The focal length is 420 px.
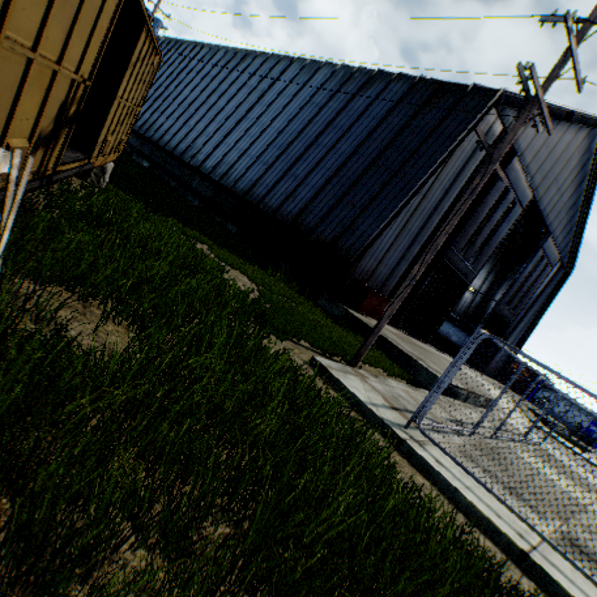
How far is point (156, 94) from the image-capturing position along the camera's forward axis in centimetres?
3582

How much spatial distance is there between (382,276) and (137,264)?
1505cm

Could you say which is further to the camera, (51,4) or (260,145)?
(260,145)

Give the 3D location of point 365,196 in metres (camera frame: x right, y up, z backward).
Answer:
(2.91, 4.50, -18.64)

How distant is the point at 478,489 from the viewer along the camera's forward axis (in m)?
6.78

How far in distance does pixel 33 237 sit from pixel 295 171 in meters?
18.1

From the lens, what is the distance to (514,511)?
20.3 feet

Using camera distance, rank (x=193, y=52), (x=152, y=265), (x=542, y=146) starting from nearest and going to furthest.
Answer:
1. (x=152, y=265)
2. (x=542, y=146)
3. (x=193, y=52)

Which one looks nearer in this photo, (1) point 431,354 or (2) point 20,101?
(2) point 20,101

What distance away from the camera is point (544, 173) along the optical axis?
80.4 ft

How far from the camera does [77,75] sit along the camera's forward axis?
219 inches

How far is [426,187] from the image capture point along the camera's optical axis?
60.7 ft

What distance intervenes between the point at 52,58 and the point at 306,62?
24.9 meters

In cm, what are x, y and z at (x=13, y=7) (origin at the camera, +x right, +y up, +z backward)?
(-228, 233, -324)

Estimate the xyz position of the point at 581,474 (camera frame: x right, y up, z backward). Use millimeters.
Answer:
(10894, -6803, -16660)

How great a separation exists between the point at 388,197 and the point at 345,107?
24.1ft

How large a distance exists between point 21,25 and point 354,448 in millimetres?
5311

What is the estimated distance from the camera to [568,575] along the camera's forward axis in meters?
5.66

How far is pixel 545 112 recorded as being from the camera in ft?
31.5

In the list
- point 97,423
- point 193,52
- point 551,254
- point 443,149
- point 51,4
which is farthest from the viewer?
point 193,52

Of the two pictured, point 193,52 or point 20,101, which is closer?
point 20,101

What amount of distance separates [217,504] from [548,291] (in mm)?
38433

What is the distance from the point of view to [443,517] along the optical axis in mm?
4104
